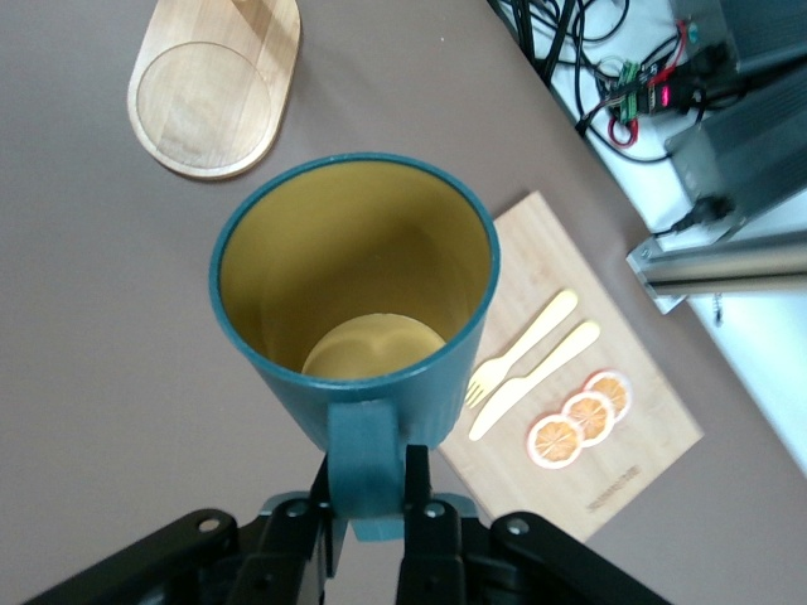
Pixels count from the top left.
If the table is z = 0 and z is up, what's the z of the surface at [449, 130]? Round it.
approximately 0.00 m
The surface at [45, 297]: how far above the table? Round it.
approximately 0.00 m
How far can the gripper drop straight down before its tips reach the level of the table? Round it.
approximately 0.33 m
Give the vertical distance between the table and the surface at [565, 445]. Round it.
approximately 0.02 m
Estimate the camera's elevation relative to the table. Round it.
approximately 0.49 m
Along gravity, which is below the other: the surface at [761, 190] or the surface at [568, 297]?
the surface at [568, 297]
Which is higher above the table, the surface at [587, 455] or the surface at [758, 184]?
the surface at [758, 184]
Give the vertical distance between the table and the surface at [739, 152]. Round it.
approximately 0.05 m
